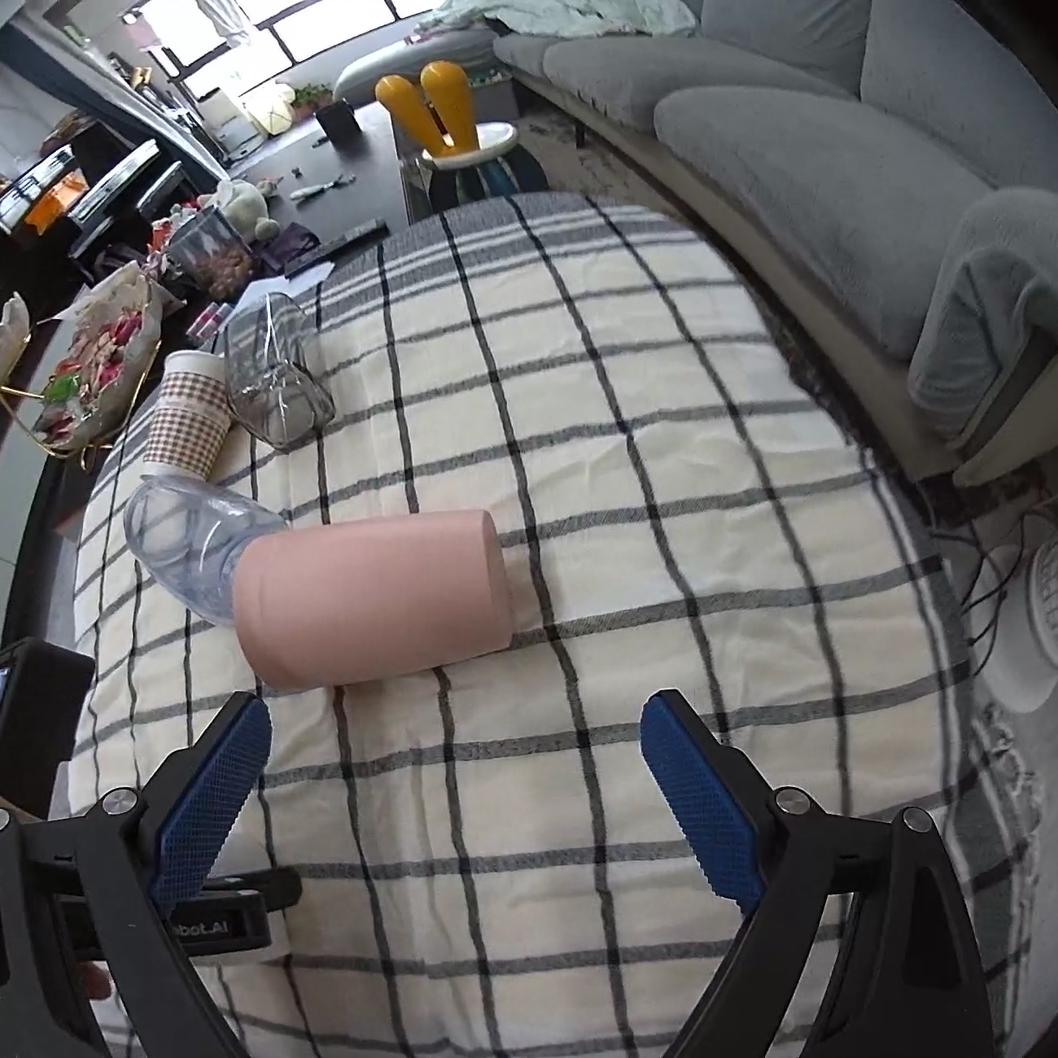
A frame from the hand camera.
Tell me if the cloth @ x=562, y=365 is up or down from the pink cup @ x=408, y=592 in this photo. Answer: Up.
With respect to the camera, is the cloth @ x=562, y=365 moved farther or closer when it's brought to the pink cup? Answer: Closer.
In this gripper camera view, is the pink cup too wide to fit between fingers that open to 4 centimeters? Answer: Yes.
